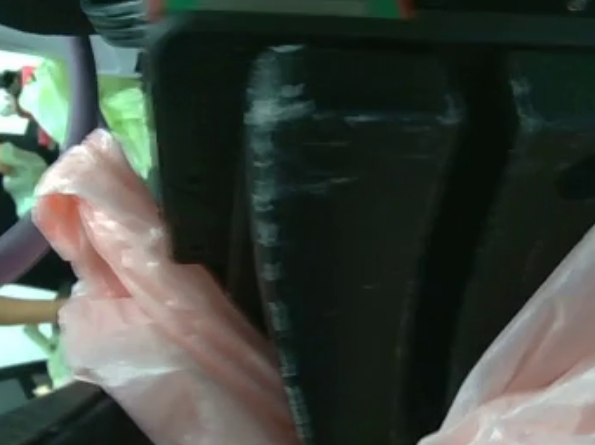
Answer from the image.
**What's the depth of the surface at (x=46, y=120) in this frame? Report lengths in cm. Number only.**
76.7

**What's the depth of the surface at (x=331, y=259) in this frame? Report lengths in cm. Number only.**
7.8

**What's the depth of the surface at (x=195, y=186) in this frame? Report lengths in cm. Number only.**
9.0

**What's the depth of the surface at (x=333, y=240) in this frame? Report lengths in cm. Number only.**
7.7

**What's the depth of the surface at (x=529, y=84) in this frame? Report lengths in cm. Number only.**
7.3

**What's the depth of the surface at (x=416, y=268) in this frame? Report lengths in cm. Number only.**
8.0

